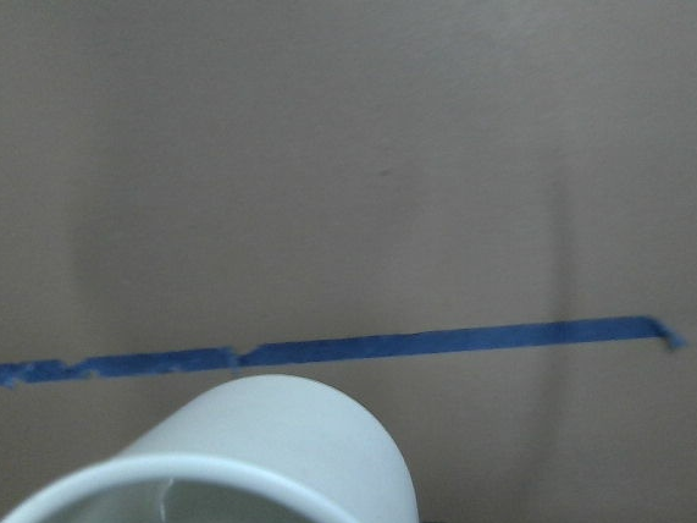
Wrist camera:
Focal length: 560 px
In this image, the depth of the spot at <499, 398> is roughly 25 centimetres.
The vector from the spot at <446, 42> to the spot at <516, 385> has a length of 16 centimetres.
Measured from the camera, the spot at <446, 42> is 24 centimetres away.
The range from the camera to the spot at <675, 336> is 25 centimetres.
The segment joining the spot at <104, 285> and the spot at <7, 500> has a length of 11 centimetres.
